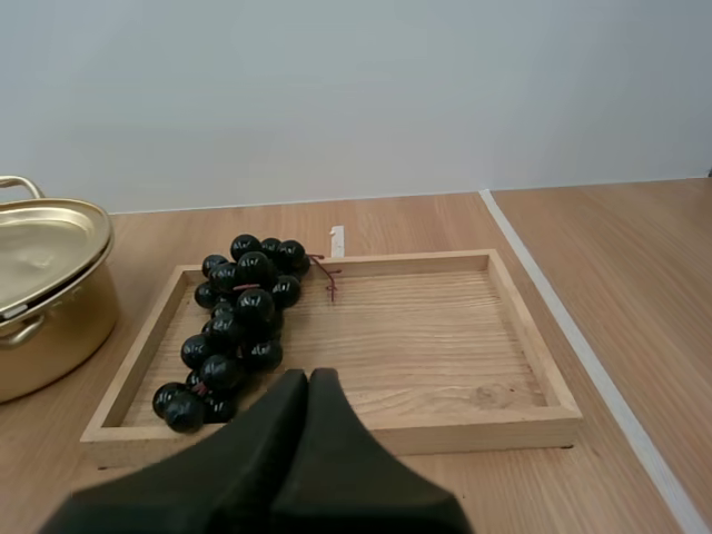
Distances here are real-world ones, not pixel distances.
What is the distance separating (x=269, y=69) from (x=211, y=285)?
8.85 inches

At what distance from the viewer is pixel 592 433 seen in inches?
9.36

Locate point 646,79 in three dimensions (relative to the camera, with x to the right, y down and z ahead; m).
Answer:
(0.284, -0.190, 0.424)

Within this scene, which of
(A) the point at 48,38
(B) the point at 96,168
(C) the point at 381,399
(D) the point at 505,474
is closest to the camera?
(D) the point at 505,474

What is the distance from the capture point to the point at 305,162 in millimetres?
460

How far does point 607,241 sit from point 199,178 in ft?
1.358

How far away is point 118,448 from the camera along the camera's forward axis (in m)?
0.227

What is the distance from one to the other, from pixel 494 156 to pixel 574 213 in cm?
10.2

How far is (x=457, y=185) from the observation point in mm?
482

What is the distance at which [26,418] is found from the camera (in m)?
0.265

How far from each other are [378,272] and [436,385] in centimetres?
11.6

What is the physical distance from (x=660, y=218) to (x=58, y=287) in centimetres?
50.5

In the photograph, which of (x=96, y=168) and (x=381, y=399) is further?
(x=96, y=168)

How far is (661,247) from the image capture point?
1.245ft

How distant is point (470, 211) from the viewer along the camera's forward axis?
45.0 centimetres

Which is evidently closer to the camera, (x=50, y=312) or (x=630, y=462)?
(x=630, y=462)

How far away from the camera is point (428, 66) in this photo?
406 mm

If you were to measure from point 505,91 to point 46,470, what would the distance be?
46.8 centimetres

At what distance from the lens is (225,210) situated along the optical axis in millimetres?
481

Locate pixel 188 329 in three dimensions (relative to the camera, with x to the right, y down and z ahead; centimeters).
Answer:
(-12.5, 4.3, 31.2)

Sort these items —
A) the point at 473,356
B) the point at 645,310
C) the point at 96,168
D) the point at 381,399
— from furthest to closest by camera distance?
the point at 96,168, the point at 645,310, the point at 473,356, the point at 381,399

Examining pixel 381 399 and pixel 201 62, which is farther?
pixel 201 62

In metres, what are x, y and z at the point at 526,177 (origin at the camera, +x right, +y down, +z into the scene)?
(0.184, -0.104, 0.479)
